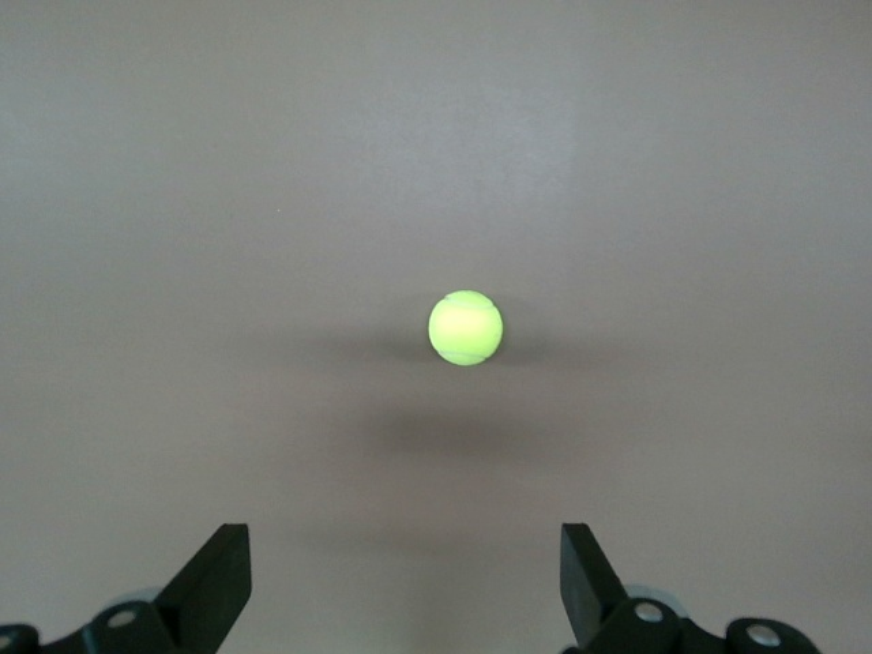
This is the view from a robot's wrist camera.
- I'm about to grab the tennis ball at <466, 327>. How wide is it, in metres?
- Around 0.066 metres, I'd say.
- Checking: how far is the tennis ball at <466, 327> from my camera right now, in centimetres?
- It's roughly 45.4 centimetres from the lens.
